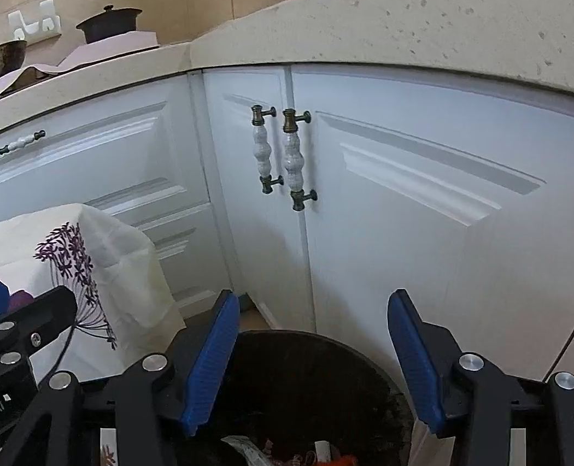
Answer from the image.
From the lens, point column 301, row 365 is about 0.39 m away.
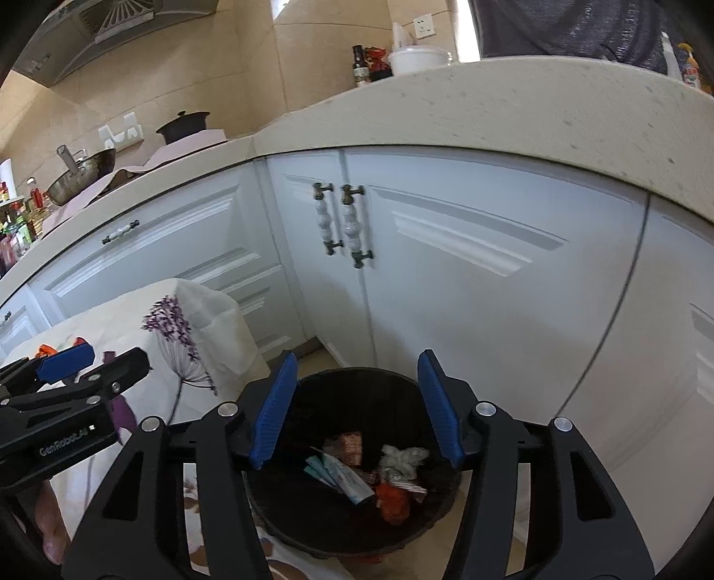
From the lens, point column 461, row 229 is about 0.23 m away.
